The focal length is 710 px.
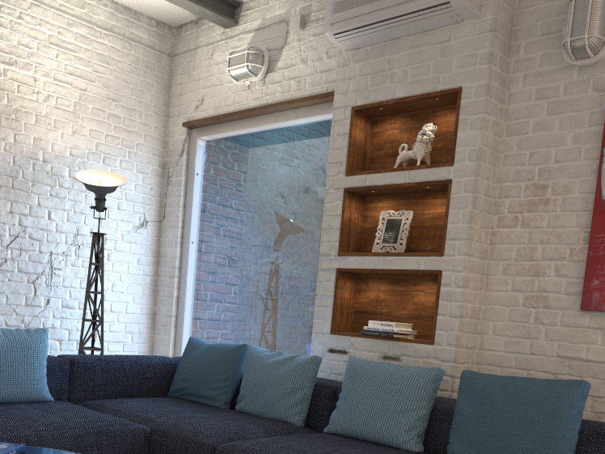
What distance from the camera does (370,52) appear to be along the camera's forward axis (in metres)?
4.11

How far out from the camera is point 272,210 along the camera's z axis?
4839 millimetres

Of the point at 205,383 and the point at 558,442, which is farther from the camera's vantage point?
the point at 205,383

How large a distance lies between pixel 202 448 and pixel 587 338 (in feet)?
5.90

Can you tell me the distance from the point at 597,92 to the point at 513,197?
558 millimetres

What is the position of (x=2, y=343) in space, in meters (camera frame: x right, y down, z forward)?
(-1.48, 0.56, 3.40)

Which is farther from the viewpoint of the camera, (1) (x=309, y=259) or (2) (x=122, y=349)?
(2) (x=122, y=349)

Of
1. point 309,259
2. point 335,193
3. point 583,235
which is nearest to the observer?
point 583,235

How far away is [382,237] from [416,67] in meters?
0.86

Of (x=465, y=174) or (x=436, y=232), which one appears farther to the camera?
(x=436, y=232)

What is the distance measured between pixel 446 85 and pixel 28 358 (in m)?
2.49

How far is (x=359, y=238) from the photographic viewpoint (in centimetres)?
415

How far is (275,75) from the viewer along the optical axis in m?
4.86

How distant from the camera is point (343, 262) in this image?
400 cm

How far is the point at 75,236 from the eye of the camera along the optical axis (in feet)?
16.4

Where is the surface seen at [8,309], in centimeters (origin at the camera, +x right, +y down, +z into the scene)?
(-194, 53, 459)

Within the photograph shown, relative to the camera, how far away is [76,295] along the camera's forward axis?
4.96 metres

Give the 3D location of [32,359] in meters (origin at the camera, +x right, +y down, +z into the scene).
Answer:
(-1.37, 0.66, 3.49)

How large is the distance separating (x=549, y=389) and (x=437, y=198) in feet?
4.62

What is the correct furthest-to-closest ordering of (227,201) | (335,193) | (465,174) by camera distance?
(227,201)
(335,193)
(465,174)

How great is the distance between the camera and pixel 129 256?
5.29 metres

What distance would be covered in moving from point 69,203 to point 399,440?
3.03 metres

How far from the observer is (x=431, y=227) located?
3854 millimetres
